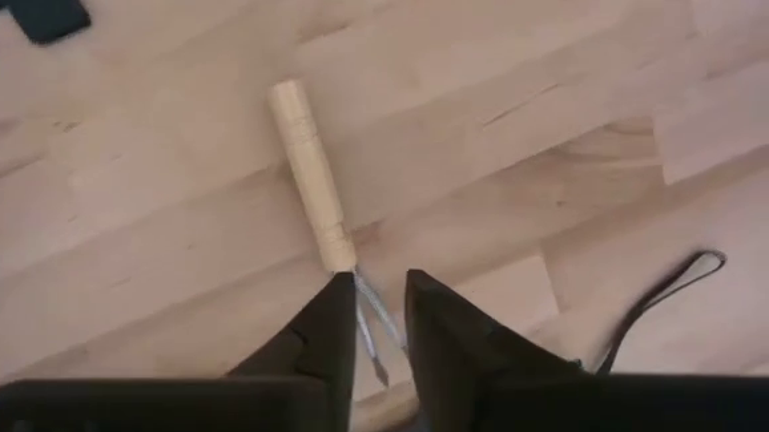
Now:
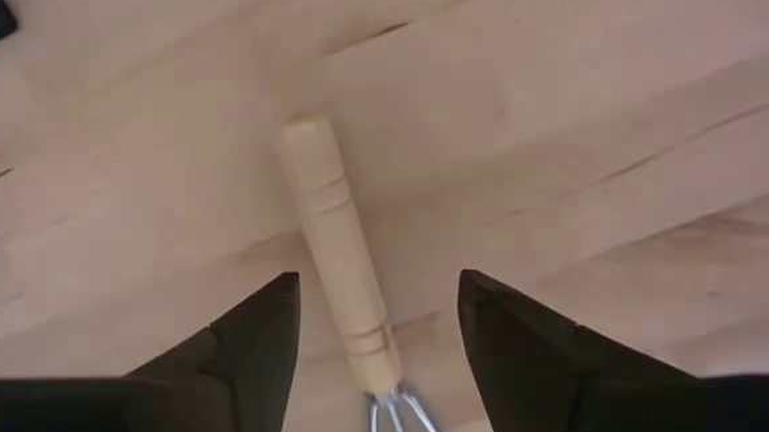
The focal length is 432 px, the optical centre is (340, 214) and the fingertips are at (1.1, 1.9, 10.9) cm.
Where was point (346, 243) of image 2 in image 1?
[316, 162]
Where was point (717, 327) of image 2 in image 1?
[566, 227]
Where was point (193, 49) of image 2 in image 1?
[213, 36]
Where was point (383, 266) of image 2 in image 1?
[341, 186]
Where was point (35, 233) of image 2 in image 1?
[94, 168]
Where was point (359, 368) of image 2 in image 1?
[326, 253]
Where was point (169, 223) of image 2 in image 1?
[194, 159]
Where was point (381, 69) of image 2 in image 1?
[338, 50]
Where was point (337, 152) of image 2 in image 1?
[307, 102]
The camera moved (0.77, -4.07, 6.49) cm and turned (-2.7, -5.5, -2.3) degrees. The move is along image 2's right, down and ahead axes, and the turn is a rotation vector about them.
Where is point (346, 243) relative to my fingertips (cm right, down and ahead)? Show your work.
In image 1: (316, 162)
Lens distortion: small
With the camera's turn undone = (316, 162) rotated by (2.7, 5.5, 2.3) degrees = (360, 141)
Shift in y = 141 - 243 = -102 px
Pixels from centre = 141 - 214 = -73 px
Depth = (focal length * move down - pixels from centre * move ahead) / shift = (432 * (-4.07) - (-73) * 6.49) / (-102) = (-1758.24 - (-473.77)) / (-102) = -1284.47 / (-102) = 12.6 cm
Right of the camera = (x - centre x) * depth / focal length = (346 - 340) * 12.6 / 432 = 0.2 cm
Down from the camera = (y - centre y) * depth / focal length = (243 - 214) * 12.6 / 432 = 0.8 cm
From the fingertips = (right, down, depth) - fingertips = (0.2, 0.8, 12.6) - (1.1, 1.9, 10.9) = (-0.9, -1.1, 1.7) cm
Would the fingertips close on that exact spot? no
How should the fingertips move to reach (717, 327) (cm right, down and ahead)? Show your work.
In image 1: (566, 227)
Lens distortion: small
With the camera's turn undone = (566, 227) rotated by (2.7, 5.5, 2.3) degrees = (621, 217)
Shift in y = 217 - 327 = -110 px
Pixels from centre = 217 - 214 = 3 px
Depth = (focal length * move down - pixels from centre * move ahead) / shift = (432 * (-4.07) - 3 * 6.49) / (-110) = (-1758.24 - 19.47) / (-110) = -1777.71 / (-110) = 16.2 cm
Right of the camera ≈ 14.3 cm
Down from the camera ≈ 4.3 cm
From the fingertips = (right, down, depth) - fingertips = (14.3, 4.3, 16.2) - (1.1, 1.9, 10.9) = (13.2, 2.4, 5.3) cm
Would the fingertips close on that exact spot? no
